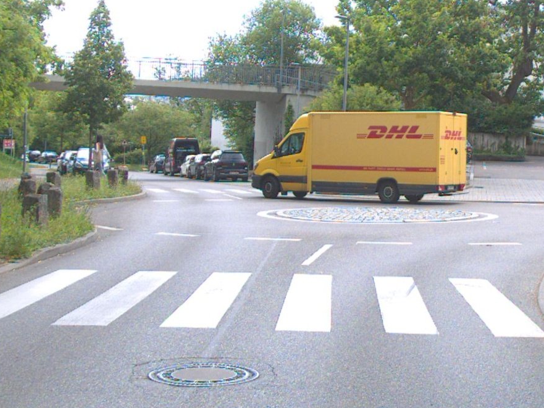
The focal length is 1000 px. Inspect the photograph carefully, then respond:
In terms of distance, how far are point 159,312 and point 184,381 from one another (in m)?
2.77

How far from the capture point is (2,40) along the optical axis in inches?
734

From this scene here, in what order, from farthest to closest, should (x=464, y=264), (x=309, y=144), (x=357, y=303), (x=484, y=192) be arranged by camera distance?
(x=484, y=192)
(x=309, y=144)
(x=464, y=264)
(x=357, y=303)

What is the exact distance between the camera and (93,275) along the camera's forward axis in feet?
40.6

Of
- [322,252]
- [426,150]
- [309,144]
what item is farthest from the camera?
[309,144]

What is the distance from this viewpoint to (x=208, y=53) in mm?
69836

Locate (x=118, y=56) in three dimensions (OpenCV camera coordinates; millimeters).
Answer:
(-6149, -5665, 40780)

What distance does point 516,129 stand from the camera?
60.8m

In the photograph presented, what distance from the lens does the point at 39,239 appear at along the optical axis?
14400 millimetres

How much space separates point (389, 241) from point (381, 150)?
13096 millimetres

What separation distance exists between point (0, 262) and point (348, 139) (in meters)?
18.8

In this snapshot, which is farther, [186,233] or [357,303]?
[186,233]

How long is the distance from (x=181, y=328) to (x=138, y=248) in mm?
7183

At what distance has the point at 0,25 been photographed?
719 inches

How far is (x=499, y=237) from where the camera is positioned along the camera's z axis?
712 inches

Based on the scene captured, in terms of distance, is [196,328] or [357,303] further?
[357,303]

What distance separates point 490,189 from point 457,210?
9.56 meters

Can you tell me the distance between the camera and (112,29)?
4119 centimetres

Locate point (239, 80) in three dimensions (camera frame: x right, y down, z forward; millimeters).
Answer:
(-2193, -8166, 69585)

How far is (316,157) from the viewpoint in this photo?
31.4 m

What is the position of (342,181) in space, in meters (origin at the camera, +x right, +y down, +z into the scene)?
(2.18, -0.67, 30.96)

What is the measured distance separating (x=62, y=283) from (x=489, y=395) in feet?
21.7

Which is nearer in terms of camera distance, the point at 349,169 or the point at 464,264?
the point at 464,264
